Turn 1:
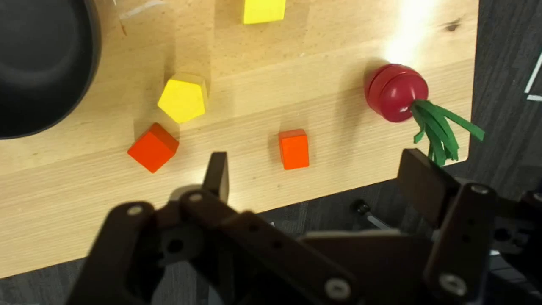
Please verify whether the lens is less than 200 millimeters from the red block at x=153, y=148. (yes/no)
no
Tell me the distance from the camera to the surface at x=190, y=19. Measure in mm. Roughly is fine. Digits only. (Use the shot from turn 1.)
301
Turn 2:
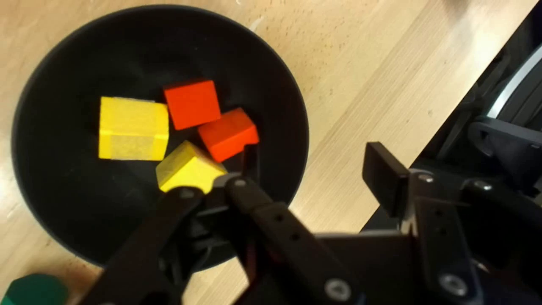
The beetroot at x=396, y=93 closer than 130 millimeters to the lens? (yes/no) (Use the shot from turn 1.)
no
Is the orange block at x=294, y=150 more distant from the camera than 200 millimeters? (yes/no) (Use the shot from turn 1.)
yes
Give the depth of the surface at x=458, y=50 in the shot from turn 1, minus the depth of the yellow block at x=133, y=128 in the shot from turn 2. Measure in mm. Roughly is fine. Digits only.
129
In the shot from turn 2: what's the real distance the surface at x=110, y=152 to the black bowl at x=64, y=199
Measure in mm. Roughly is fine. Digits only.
43
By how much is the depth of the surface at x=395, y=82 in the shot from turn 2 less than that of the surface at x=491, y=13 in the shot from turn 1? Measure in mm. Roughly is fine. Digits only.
816
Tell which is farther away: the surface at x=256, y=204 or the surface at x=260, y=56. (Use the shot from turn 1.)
surface at x=256, y=204
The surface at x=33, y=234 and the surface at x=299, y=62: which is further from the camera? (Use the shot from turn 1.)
surface at x=33, y=234
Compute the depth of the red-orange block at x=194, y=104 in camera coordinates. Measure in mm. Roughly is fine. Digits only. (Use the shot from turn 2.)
223
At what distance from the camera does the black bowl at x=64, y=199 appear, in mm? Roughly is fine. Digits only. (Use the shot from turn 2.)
205
